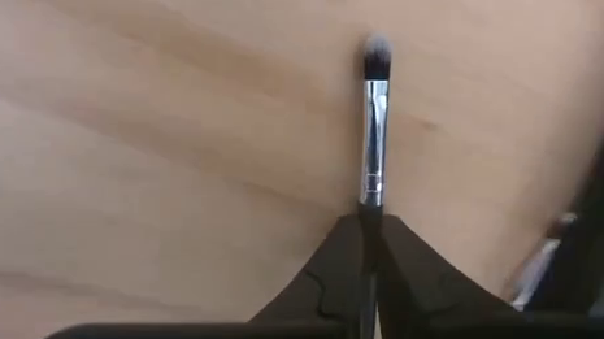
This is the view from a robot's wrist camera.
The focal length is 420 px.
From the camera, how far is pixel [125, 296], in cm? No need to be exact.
10 centimeters

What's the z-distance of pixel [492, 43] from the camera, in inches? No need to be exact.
4 inches

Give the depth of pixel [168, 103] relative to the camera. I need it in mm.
88 millimeters

